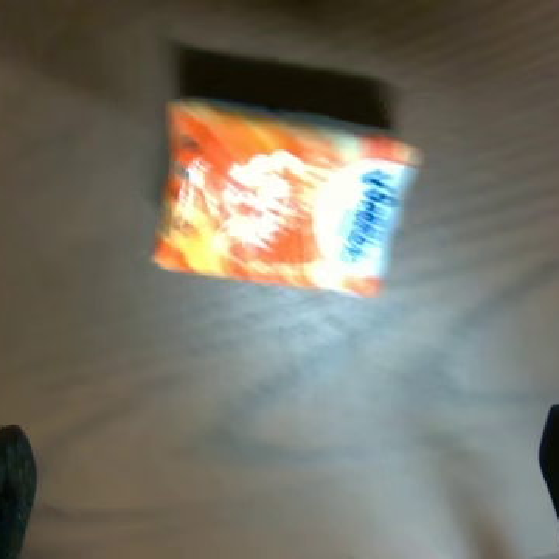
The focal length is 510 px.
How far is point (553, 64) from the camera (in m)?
0.163
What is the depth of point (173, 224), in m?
0.158
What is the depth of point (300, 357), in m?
0.213
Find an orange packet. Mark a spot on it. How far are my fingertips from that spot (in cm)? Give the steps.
Where the fingertips would meet: pixel (273, 462), depth ≈ 9.5 cm
Orange packet: pixel (288, 187), depth ≈ 15.2 cm
Forward = object depth - fingertip depth = 15.2 - 9.5 = 5.7 cm
Right of the fingertips ≈ 0.4 cm
Down from the fingertips ≈ -6.2 cm
Distance = sqrt(forward^2 + right^2 + down^2) = sqrt(5.7^2 + 0.4^2 + (-6.2)^2) = 8.4 cm
